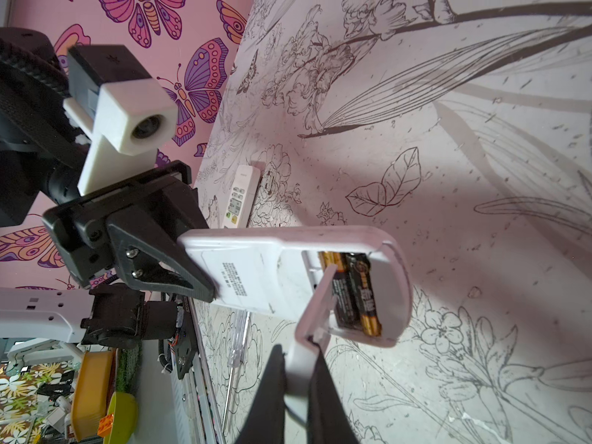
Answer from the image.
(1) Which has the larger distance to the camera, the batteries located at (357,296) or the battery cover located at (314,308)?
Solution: The batteries, it's more distant.
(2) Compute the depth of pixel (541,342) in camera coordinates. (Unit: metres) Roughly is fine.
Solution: Roughly 0.11 metres.
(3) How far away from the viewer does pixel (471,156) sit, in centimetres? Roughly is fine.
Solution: Pixel (471,156) sits about 15 centimetres away.
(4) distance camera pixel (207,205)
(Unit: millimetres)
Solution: Roughly 526 millimetres.
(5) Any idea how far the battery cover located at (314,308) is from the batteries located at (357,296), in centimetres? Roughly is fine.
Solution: Estimated: 3 centimetres.
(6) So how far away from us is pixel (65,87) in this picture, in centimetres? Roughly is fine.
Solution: Pixel (65,87) sits about 16 centimetres away.
